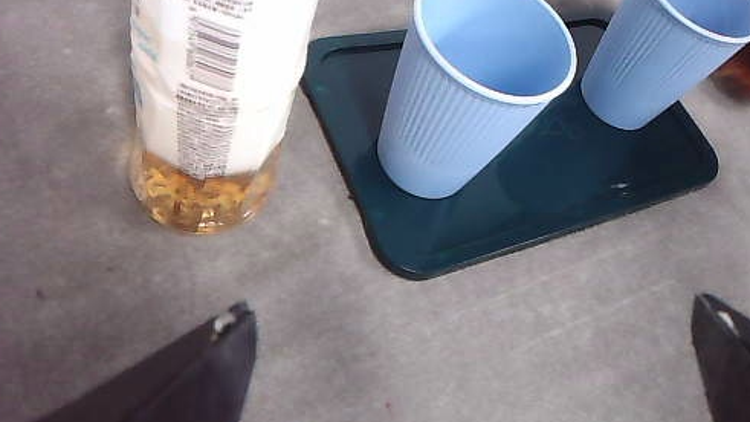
(1) With pixel x increasing to the right, is the image centre's x minus the dark tray @ (575,173)'s x-coordinate negative or positive?
Solution: negative
(2) If the left and right halves of the photo were swapped, would the part of the dark tray @ (575,173) end up in the right half?
Solution: no
(3) Where, left or right, would the blue cup @ (639,55) be in a left-right mirrored copy of the picture?
Solution: left
